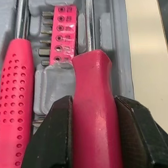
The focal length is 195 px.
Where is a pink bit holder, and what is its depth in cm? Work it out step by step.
Pixel: (65, 38)
Edges: (51, 33), (76, 36)
Apparent span = sqrt((76 - 51)**2 + (36 - 33)**2) = 25 px
Real span ~ 1.7 cm
Depth = focal length * real span / apparent span = 195 * 1.7 / 25 = 13.3 cm
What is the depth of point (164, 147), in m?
0.061
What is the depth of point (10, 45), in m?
0.129
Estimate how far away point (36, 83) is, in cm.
12.4
